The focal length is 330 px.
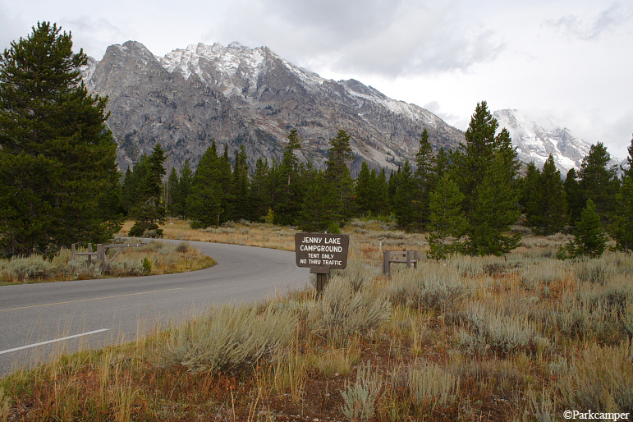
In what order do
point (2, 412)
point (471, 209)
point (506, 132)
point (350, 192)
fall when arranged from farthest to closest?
point (350, 192), point (506, 132), point (471, 209), point (2, 412)

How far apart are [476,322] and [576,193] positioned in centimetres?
5200

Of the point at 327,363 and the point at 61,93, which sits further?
the point at 61,93

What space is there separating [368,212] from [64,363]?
58.4 meters

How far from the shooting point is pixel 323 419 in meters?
2.92

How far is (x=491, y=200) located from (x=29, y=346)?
21533 millimetres

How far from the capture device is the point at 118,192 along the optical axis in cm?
2961

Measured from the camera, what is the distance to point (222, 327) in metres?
3.77

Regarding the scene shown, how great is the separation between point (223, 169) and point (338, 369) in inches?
1975

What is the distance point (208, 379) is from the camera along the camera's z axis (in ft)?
11.0

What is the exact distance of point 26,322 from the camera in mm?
5898

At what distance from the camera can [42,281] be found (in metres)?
10.9

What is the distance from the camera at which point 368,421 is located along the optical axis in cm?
280

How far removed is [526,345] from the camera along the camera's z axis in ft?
14.3

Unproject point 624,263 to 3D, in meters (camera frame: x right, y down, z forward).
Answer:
(9.75, 1.65, 10.56)

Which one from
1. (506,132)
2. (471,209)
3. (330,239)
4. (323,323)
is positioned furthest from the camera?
(506,132)

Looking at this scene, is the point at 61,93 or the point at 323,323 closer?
the point at 323,323

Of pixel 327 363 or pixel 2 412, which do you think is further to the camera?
pixel 327 363

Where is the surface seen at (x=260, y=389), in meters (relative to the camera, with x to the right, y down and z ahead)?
(-0.53, 1.69, 3.15)

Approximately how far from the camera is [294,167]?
6400 cm

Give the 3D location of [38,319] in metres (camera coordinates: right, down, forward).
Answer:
(-5.03, 1.97, 6.05)

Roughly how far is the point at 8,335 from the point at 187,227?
48868mm

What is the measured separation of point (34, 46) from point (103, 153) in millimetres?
5148
